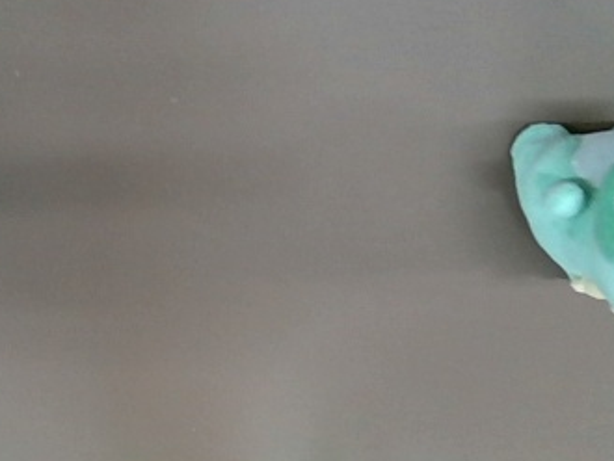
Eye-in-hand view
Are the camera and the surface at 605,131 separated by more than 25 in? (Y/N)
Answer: N
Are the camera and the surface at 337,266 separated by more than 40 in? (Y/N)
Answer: N
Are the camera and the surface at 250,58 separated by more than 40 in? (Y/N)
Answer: N
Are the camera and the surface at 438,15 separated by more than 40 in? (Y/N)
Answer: N
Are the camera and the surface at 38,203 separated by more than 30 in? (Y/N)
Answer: N
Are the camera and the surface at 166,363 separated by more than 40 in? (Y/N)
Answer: N
